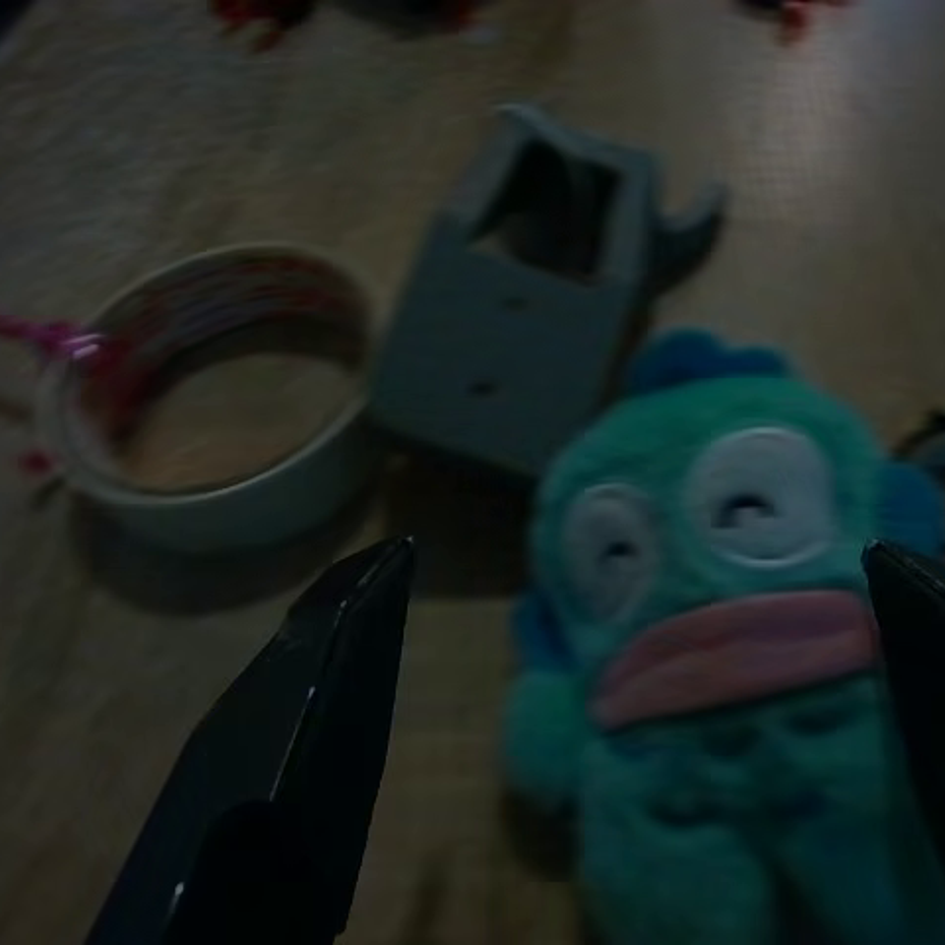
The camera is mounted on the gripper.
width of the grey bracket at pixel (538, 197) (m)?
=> Approx. 0.051m
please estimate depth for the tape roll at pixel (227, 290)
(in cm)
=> Approx. 21.8cm
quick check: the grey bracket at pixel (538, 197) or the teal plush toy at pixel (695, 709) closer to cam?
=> The teal plush toy
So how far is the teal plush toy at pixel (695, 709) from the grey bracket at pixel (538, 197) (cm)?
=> Approx. 13.9cm
